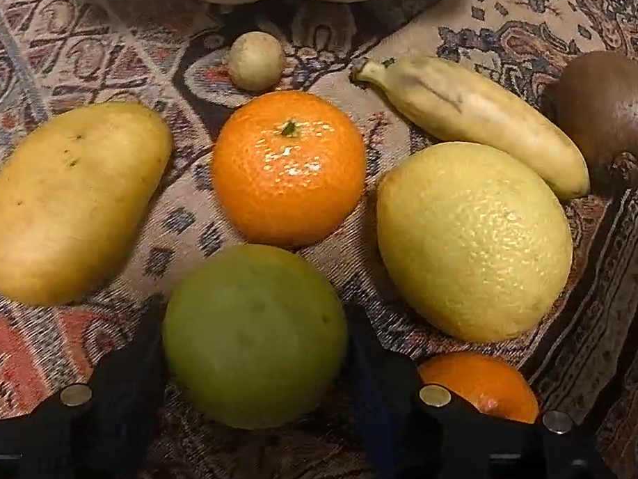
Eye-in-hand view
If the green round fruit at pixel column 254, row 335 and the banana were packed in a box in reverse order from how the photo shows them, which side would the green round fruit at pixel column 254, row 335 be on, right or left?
right

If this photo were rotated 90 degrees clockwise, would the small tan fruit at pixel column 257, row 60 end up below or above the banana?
above

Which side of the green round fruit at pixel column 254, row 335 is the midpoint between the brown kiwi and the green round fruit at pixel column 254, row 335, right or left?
right

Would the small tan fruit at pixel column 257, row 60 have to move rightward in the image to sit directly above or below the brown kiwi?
yes

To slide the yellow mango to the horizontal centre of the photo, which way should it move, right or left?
right

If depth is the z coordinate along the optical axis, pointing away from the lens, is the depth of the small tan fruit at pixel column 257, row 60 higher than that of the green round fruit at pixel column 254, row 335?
yes

